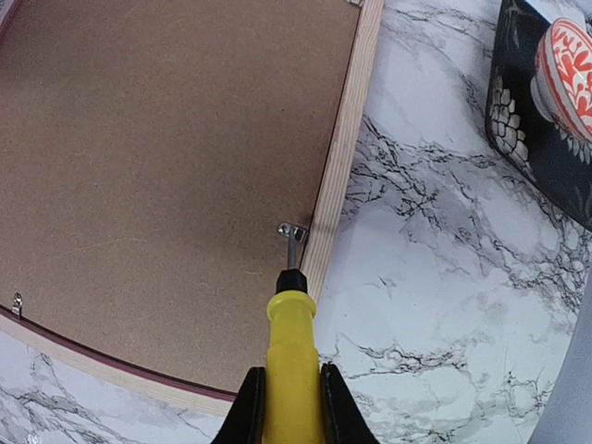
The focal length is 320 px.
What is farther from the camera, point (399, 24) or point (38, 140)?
point (399, 24)

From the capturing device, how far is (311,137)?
7.61 inches

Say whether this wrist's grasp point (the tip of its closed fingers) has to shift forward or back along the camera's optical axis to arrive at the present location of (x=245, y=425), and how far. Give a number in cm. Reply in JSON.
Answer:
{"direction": "back", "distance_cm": 3.3}

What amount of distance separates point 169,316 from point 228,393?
0.209ft

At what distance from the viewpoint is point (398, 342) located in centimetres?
21.0

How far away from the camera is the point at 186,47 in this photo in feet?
0.610

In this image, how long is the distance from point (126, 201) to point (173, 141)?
0.047 m

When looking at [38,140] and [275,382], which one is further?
[38,140]

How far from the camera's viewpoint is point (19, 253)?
0.172m

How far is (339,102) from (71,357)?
9.79 inches

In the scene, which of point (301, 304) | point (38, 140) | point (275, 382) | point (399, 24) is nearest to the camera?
point (275, 382)

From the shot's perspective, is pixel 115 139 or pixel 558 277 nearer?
pixel 115 139

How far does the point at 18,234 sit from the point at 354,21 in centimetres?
28.8

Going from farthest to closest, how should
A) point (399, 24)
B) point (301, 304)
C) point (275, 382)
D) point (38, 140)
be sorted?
point (399, 24), point (38, 140), point (301, 304), point (275, 382)

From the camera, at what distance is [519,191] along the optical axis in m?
0.223

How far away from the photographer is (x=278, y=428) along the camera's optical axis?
6.2cm

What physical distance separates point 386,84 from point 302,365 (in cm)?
20.1

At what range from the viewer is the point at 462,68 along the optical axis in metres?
0.220

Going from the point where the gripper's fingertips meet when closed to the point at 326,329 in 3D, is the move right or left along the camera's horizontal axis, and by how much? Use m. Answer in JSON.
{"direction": "right", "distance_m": 0.024}

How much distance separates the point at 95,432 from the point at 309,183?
0.256m

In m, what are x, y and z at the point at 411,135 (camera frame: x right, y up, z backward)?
(0.088, 0.061, -0.213)

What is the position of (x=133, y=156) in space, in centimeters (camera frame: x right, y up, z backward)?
(-9.7, 3.9, -18.2)

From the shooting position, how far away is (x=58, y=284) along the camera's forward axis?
175mm

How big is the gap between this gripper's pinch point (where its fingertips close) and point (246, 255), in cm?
10.3

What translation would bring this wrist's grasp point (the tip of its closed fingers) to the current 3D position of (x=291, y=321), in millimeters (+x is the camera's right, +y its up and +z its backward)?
(0, 17, -11)

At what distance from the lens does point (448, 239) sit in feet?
0.705

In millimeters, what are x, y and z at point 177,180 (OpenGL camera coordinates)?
(-67, 23, -185)
